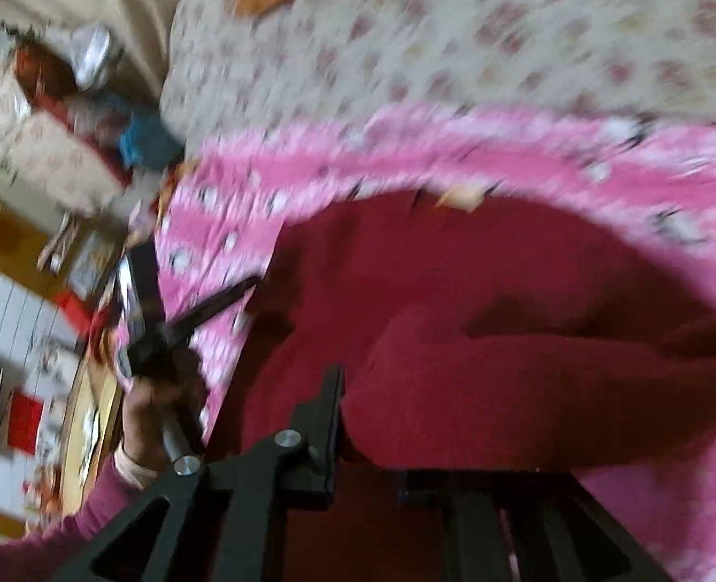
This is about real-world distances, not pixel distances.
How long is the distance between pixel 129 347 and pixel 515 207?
0.36 metres

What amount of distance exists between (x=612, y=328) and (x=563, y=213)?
0.371 feet

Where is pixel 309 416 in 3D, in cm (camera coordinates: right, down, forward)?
(-1.4, 3.6, 8.9)

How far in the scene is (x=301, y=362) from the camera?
0.31 m

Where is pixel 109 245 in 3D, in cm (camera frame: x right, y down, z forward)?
(-125.8, -23.0, 130.0)

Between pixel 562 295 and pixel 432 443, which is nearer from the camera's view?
pixel 432 443

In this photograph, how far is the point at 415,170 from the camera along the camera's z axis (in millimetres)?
375

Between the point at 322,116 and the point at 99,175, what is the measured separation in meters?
1.44

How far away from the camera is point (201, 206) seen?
0.61 metres

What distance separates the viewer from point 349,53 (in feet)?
1.16

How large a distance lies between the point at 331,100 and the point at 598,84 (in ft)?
1.15

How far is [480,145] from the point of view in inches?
11.98

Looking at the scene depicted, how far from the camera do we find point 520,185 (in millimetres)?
287

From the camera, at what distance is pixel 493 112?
0.27 m

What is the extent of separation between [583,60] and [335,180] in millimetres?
367

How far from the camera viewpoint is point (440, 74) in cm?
30.1

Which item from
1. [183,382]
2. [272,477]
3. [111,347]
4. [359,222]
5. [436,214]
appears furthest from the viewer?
[111,347]

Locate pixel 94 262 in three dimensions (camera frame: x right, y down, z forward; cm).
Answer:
(-131.4, -13.9, 124.3)

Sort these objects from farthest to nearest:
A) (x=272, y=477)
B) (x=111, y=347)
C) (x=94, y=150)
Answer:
(x=94, y=150) > (x=111, y=347) > (x=272, y=477)

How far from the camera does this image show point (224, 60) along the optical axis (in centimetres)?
49.4

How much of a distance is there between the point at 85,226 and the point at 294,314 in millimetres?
1589

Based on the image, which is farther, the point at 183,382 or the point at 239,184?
the point at 239,184
